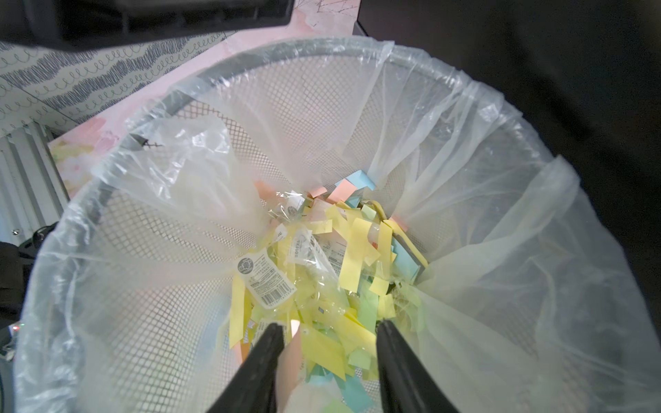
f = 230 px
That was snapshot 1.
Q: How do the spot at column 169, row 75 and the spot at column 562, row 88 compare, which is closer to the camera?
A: the spot at column 562, row 88
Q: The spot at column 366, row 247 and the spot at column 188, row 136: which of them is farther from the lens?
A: the spot at column 366, row 247
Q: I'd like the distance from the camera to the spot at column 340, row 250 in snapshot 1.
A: 236mm
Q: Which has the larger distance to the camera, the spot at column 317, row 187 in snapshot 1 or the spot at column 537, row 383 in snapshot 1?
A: the spot at column 317, row 187 in snapshot 1
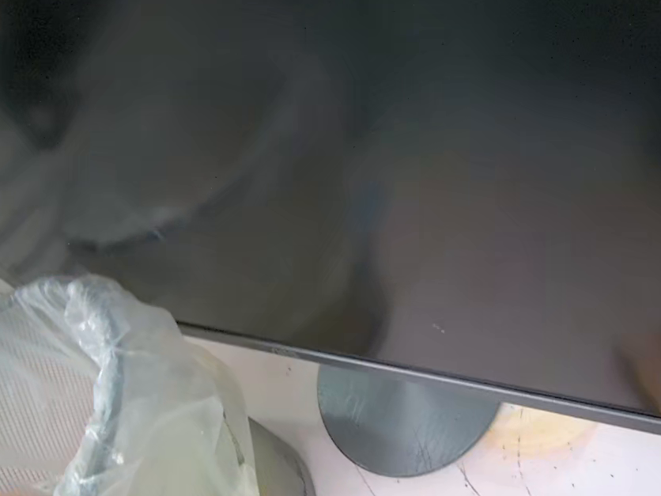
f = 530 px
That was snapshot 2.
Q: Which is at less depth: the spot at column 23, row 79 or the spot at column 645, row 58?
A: the spot at column 645, row 58
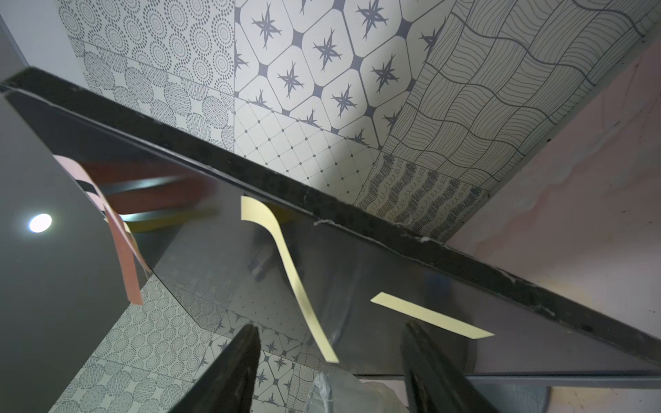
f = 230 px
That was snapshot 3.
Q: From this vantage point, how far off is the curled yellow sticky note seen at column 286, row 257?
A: 134mm
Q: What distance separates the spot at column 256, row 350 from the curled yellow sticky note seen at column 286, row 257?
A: 47mm
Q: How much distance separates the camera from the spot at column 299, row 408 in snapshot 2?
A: 566mm
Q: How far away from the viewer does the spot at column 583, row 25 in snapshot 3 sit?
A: 339mm
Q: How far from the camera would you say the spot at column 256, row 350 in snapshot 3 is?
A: 96mm
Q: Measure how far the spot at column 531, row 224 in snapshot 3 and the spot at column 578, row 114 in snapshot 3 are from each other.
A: 182mm
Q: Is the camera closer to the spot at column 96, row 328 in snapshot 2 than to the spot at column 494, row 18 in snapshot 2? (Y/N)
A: N
